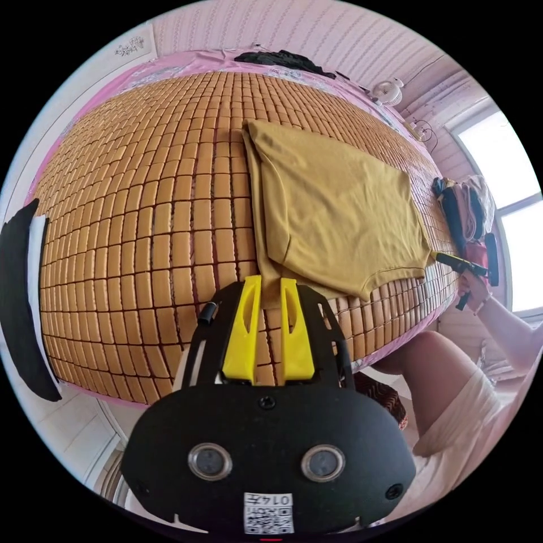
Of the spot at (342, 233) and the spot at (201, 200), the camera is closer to the spot at (201, 200).
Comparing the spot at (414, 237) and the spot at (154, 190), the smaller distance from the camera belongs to the spot at (154, 190).
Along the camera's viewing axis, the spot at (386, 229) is twenty-seven centimetres out.
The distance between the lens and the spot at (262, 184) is nineteen centimetres.
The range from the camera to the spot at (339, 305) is twenty-one centimetres.
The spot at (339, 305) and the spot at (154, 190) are thirty centimetres apart.
